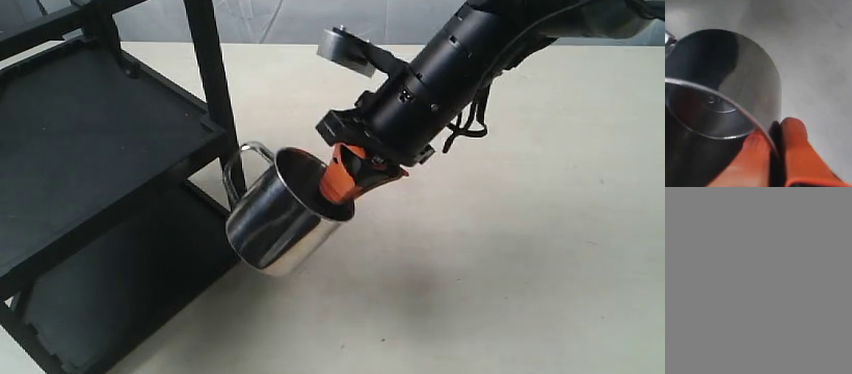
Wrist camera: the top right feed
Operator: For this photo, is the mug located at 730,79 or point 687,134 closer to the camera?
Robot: The mug located at 730,79.
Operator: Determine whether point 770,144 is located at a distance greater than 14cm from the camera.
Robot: Nope.
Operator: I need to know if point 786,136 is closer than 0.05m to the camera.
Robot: Nope.
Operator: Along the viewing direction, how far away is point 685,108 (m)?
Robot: Approximately 0.162m.
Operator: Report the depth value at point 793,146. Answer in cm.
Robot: Approximately 9.2cm.
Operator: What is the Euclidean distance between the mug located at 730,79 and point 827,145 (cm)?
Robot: Approximately 20.3cm.
